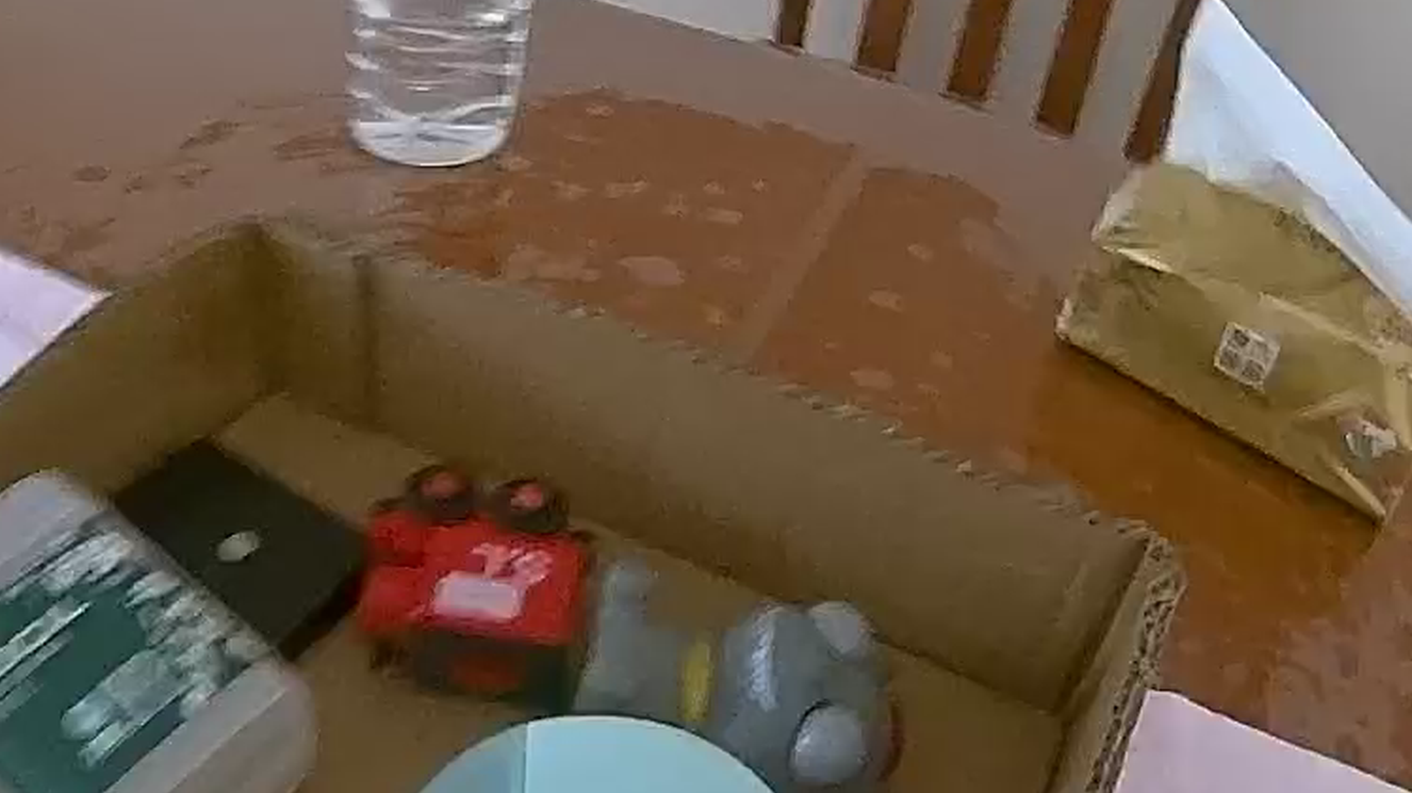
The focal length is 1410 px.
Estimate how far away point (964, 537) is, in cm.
31.6
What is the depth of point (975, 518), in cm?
31.2
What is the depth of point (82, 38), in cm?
56.9
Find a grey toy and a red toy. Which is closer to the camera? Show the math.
Grey toy: pixel (788, 690), depth ≈ 28.2 cm
Red toy: pixel (474, 579), depth ≈ 31.2 cm
Compare the depths: 28.2 < 31.2
Closer to the camera: grey toy
